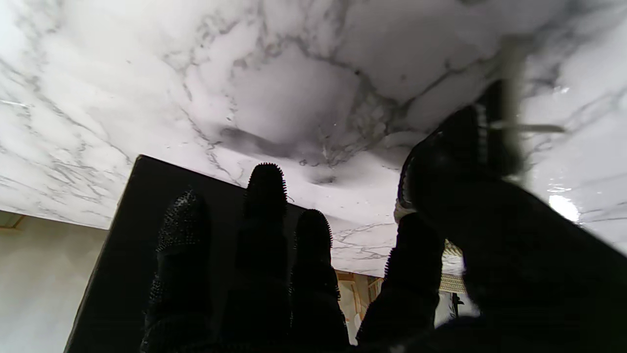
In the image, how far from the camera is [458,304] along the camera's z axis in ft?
4.555

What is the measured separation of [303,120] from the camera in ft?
0.397

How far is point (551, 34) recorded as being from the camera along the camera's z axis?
7.4 cm

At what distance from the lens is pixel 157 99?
0.116 metres

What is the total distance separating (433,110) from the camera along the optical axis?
107mm

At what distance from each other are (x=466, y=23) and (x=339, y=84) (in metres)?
0.042

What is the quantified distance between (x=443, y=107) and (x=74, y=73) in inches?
5.80

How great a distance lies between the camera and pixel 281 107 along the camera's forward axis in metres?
0.114

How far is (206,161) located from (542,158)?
18.2 cm

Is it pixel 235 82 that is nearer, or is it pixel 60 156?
pixel 235 82

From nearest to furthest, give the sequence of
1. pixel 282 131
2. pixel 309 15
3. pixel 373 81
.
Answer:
pixel 309 15 → pixel 373 81 → pixel 282 131

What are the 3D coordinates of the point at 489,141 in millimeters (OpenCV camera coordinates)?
(83, -17, 121)

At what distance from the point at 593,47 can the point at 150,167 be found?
0.205m

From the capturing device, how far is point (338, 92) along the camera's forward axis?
0.103 meters

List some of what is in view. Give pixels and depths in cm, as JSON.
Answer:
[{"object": "box", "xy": [122, 255], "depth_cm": 14.7}]

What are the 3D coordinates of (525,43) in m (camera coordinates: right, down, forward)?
(0.064, -0.040, 0.077)

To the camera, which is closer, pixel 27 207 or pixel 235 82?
pixel 235 82

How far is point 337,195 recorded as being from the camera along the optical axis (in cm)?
20.0
